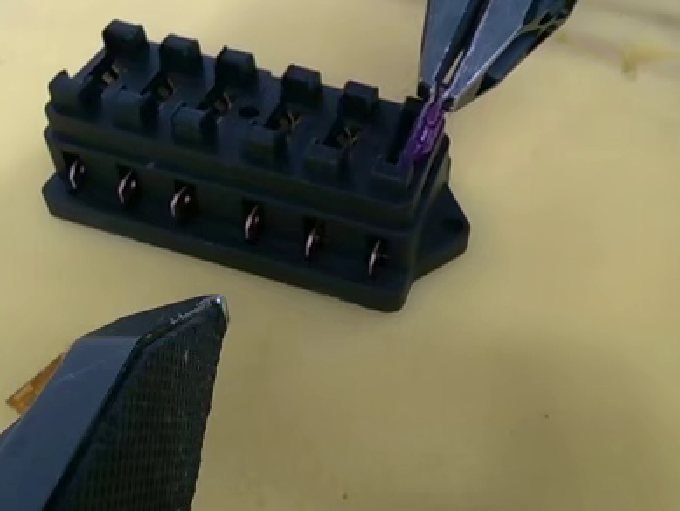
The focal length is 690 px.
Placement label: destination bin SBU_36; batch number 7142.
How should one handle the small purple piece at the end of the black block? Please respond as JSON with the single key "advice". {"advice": "Grip it gently by its sides, keep it aligned with the slot, and avoid twisting it or using excessive force."}
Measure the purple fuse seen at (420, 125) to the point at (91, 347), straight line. 98mm
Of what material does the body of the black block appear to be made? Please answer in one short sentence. The body of the block appears to be made of moulded plastic.
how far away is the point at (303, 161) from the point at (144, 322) 78mm
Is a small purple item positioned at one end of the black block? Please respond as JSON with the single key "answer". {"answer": "yes"}
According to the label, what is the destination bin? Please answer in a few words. Bin SBU_36
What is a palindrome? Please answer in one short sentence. A palindrome is a word or phrase that reads the same forwards and backwards.
